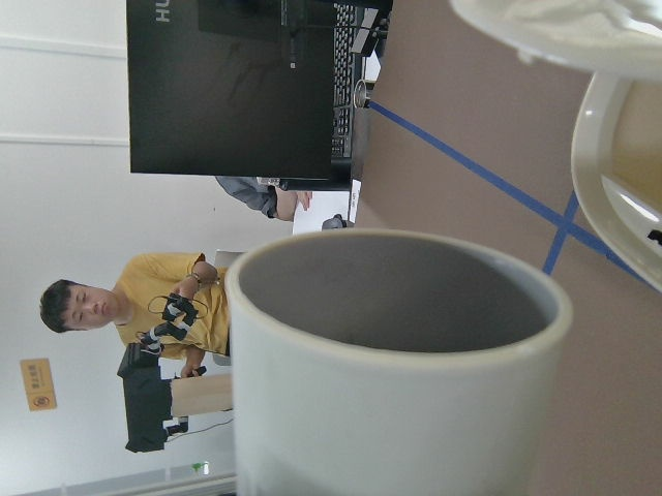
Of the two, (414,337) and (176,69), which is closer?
(414,337)

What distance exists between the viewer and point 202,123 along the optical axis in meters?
0.725

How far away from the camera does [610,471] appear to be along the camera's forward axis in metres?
0.355

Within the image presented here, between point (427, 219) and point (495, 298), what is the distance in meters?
0.446

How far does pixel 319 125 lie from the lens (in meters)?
0.801

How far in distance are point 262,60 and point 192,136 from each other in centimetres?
16.4

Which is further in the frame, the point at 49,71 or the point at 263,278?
the point at 49,71

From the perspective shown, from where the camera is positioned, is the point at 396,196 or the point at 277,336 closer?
the point at 277,336

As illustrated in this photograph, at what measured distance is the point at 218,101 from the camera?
73.1 centimetres

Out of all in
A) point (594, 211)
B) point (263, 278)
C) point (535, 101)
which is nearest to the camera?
point (263, 278)

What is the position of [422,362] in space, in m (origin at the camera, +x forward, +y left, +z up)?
(0.081, -0.015, -0.020)

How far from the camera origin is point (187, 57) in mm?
707

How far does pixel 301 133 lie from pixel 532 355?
719mm

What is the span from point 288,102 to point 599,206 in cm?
64.0

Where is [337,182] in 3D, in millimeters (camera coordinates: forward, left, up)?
(968, -11, 130)

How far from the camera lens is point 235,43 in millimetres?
731

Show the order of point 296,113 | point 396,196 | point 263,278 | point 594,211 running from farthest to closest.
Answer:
point 296,113 → point 396,196 → point 594,211 → point 263,278

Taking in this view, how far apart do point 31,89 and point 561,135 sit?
2492mm

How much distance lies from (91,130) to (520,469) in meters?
2.637

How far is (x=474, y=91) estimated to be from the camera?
492 mm

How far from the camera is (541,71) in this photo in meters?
0.407

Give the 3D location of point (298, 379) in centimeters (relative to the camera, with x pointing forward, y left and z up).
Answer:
(8.9, 0.6, -2.5)

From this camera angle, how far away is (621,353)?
344mm
